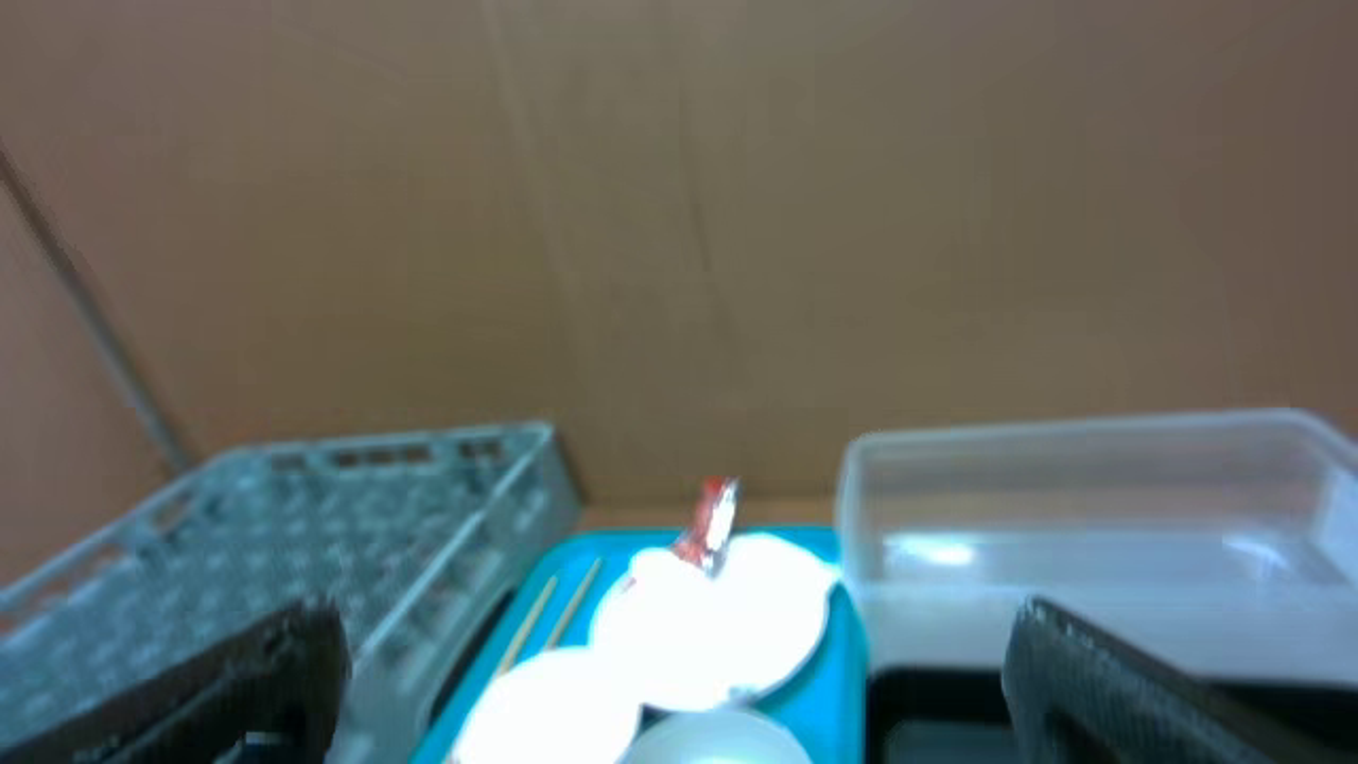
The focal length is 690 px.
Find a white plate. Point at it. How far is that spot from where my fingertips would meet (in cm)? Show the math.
Where the fingertips would meet: at (671, 632), depth ≈ 9.5 cm
White plate: at (705, 639), depth ≈ 51.8 cm
Ahead = object depth − fingertip depth = 51.8 − 9.5 = 42.3 cm
Right of the fingertips ≈ 2.5 cm
Down from the fingertips ≈ 16.1 cm
Distance = √(ahead² + right² + down²) = √(42.3² + 2.5² + 16.1²) = 45.3 cm
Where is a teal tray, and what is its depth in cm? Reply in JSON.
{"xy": [817, 703], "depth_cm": 46.2}
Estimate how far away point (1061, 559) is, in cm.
52.5
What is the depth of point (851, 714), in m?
0.44
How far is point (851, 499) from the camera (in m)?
0.50
